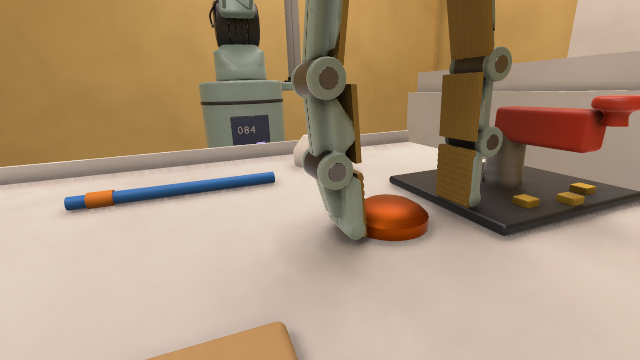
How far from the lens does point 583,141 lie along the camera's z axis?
19.6 centimetres

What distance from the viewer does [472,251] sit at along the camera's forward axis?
173 millimetres

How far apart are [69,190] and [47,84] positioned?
191.3 centimetres

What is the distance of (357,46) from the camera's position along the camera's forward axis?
2.228 meters

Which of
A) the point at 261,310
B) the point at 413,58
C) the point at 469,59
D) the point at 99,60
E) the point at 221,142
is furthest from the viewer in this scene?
the point at 413,58

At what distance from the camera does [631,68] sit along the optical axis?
0.480m

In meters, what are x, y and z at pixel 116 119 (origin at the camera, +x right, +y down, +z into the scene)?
(-1.235, -0.367, 1.816)

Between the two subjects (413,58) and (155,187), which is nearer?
(155,187)

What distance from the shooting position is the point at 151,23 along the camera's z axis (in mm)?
1754

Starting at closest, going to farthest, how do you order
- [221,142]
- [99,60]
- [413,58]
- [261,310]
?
[261,310], [221,142], [99,60], [413,58]

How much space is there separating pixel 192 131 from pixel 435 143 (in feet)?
5.336

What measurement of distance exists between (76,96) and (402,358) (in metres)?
2.222

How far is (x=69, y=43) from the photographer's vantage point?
64.90 inches

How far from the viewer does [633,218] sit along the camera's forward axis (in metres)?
0.207

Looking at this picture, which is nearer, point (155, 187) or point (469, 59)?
point (469, 59)

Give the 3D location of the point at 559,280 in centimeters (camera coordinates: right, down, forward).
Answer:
(11.6, 4.9, 14.5)

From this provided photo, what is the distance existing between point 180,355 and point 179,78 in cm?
208.1

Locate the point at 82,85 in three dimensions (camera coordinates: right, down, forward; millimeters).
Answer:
(-1362, -542, 1716)

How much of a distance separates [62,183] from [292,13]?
0.971 meters

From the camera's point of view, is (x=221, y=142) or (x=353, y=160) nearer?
(x=353, y=160)

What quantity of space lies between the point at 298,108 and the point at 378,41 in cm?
80.6

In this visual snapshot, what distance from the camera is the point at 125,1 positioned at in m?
1.687

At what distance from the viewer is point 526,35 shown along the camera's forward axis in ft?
5.911
